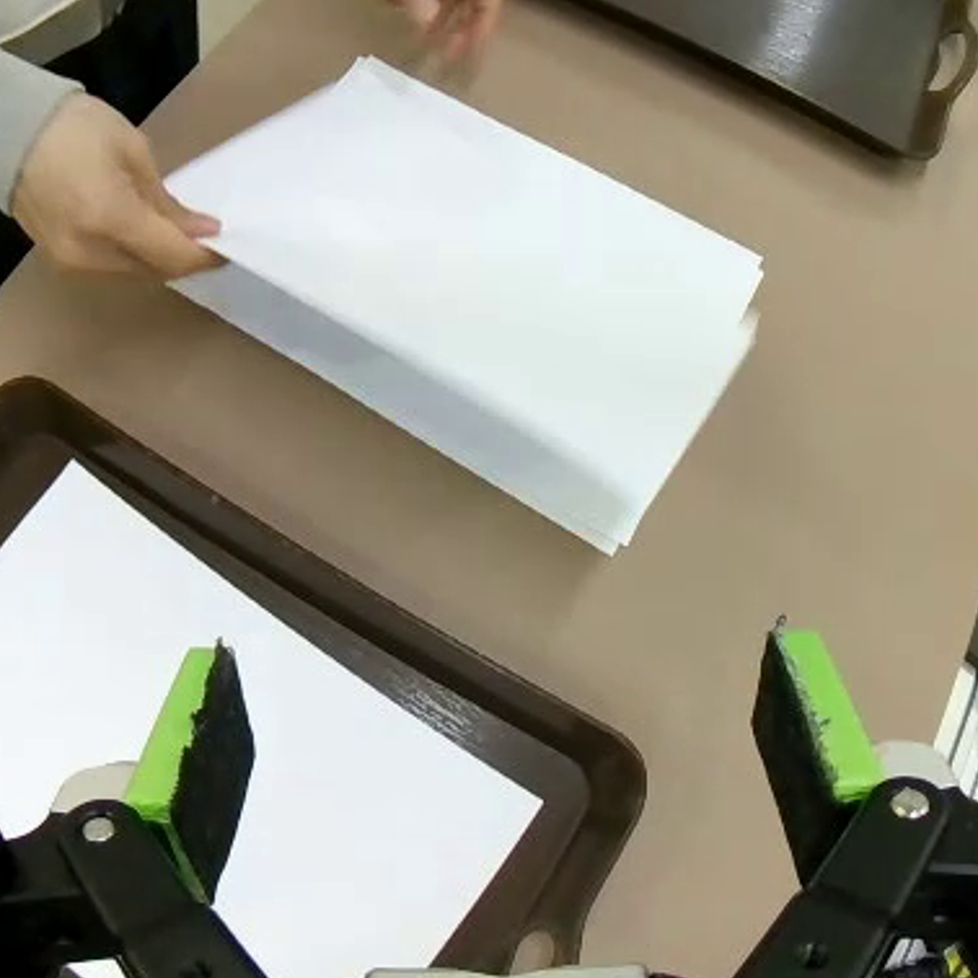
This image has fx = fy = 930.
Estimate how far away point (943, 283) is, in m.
0.58
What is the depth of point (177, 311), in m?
0.51
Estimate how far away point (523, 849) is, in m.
0.41
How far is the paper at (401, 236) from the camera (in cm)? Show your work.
Physical size ≈ 32.4 cm
Edge pixels: (237, 138), (704, 416)
Size in pixels = √((704 − 237)² + (416 − 138)²) = 543 px
Depth = focal length × physical size ÷ size in pixels = 930 × 32.4 ÷ 543 = 55.5 cm
